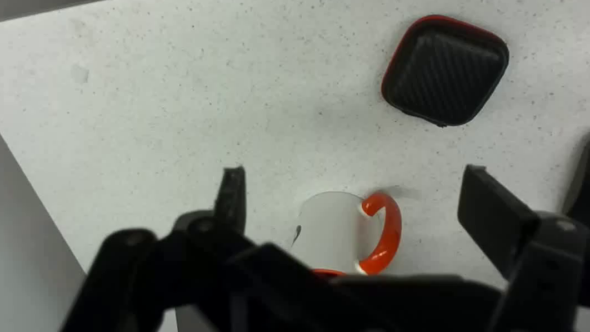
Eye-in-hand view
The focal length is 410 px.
distance from the worktop at (165, 115) to the black case at (446, 74)?
Options: 254 mm | 128 mm
254 mm

Quick check: the black case wider than 200 mm?
Options: Yes | No
No

Please report the distance between the lens and the mug cup.
Options: 179 mm | 356 mm
356 mm

Can you tell me whether the worktop or the black case is closer to the camera?
Options: the black case | the worktop
the black case

